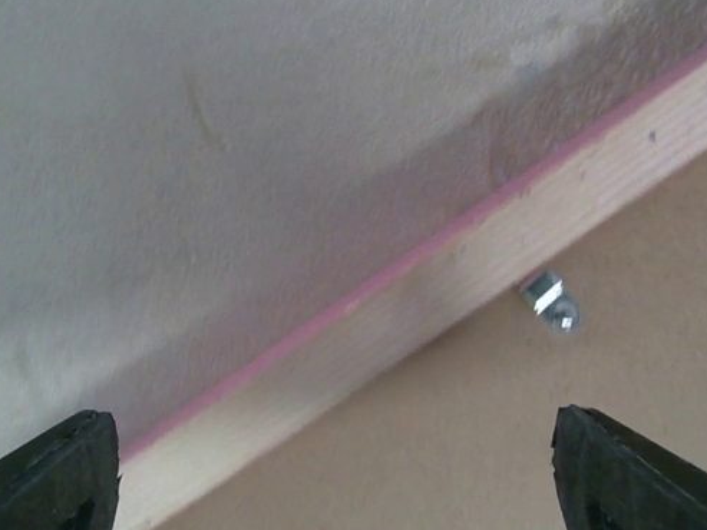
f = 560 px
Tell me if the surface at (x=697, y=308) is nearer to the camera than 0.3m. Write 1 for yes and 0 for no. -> 1
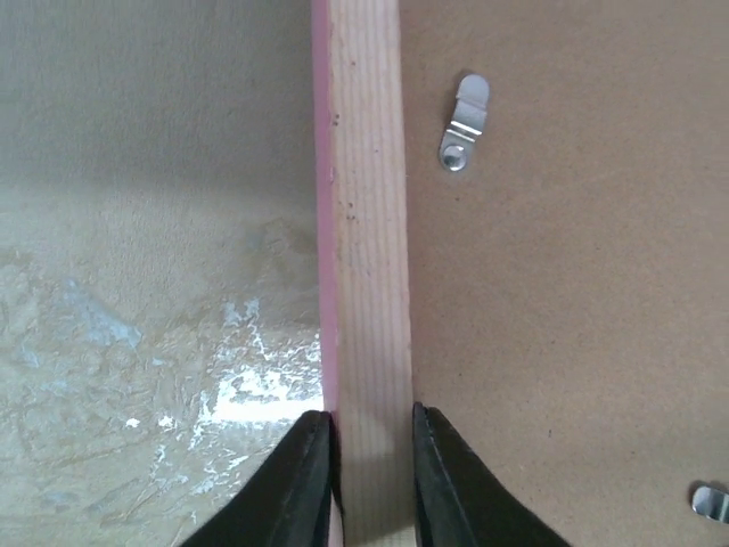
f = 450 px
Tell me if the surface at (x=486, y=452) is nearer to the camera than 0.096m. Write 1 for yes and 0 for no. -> 0
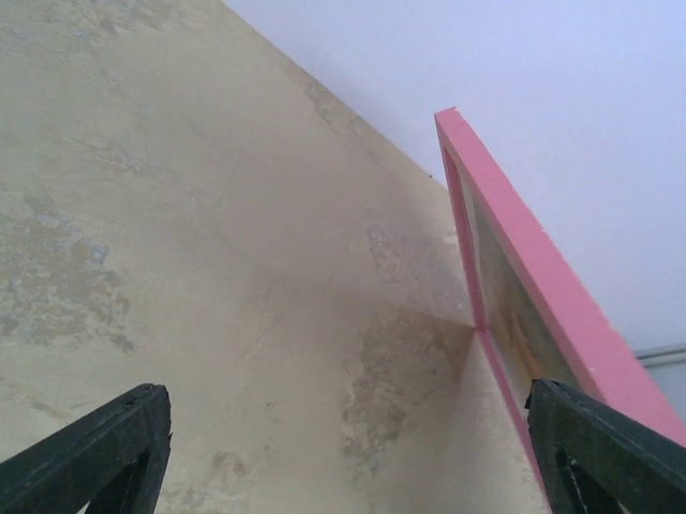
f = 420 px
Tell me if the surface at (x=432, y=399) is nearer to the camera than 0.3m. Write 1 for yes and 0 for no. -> 0
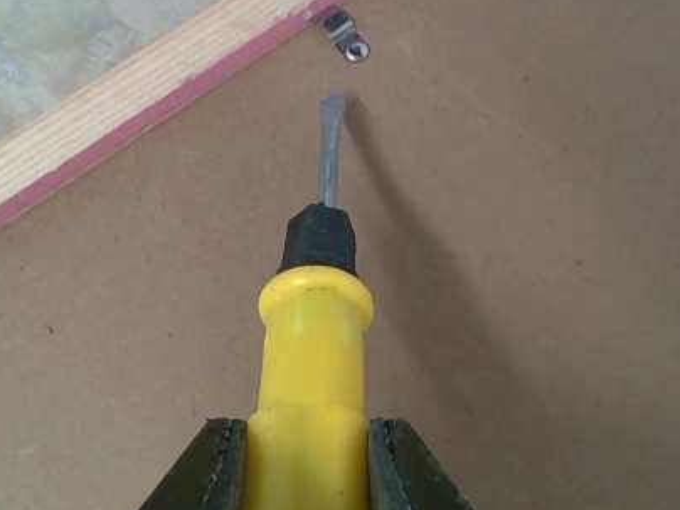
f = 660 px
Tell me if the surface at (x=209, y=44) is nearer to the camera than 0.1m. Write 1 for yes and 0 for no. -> 0
